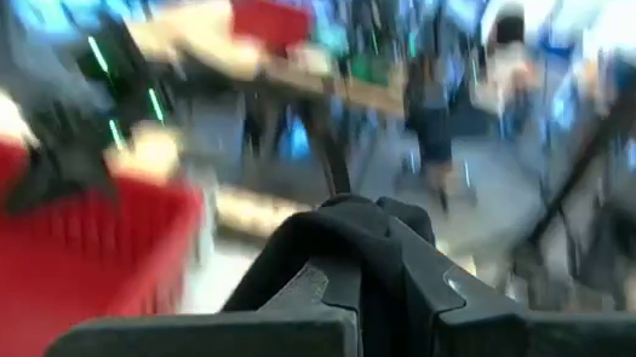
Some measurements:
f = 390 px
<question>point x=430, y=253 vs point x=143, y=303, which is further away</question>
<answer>point x=143, y=303</answer>
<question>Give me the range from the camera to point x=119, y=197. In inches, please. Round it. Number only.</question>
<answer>28</answer>
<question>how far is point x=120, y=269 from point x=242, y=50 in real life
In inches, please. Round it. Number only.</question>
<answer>68</answer>
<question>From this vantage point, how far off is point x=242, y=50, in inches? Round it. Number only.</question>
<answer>88</answer>
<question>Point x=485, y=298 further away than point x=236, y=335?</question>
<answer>Yes</answer>
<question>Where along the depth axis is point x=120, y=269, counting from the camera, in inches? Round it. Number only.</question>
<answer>30</answer>
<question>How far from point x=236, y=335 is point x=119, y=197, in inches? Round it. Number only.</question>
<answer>30</answer>
